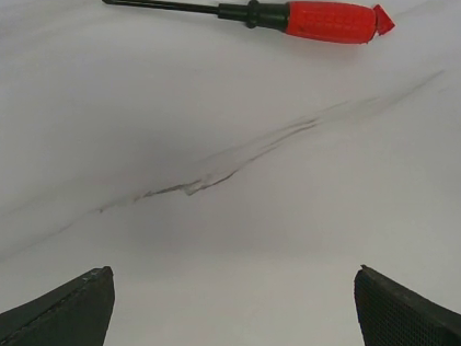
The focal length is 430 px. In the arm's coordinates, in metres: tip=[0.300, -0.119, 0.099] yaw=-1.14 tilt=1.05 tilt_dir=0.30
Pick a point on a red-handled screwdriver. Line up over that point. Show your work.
Red-handled screwdriver: pixel (320, 19)
Going straight down, the gripper lands at: (186, 280)
Offset right in the image ≈ 0.076 m
Offset up in the image ≈ 0.156 m
Image right, in the arm's axes = (cos(yaw), sin(yaw)) = (cos(-1.14), sin(-1.14)) = (0.418, -0.909)
Image up, in the arm's axes = (-sin(yaw), cos(yaw)) = (0.909, 0.418)
Move = offset right · image right + offset up · image up = 0.076 · (0.418, -0.909) + 0.156 · (0.909, 0.418) = (0.174, -0.004) m
New position = tip + move = (0.300, -0.119) + (0.174, -0.004) = (0.474, -0.123) m
Distance to move = √(0.174² + (-0.004)²) = 0.174 m
Already lined up (within 0.02 m)? 0.174 ≥ 0.02, so no
